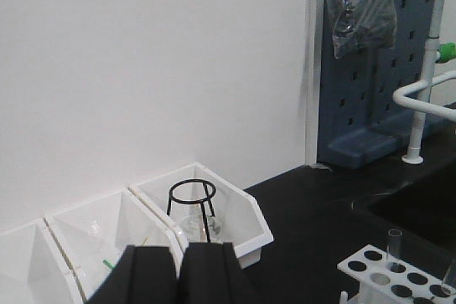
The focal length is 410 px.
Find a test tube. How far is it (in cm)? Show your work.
Position in the image: (395, 234)
Opposite edges: (392, 270), (395, 229)
Size in pixels = sqrt((395 - 392)**2 + (270 - 229)**2) = 41 px
Actual size ~ 5.4 cm
Depth = focal length * actual size / size in pixels = 410 * 5.4 / 41 = 54.0 cm
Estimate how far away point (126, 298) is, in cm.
9.3
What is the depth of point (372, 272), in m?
0.536
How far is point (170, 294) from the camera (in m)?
0.096
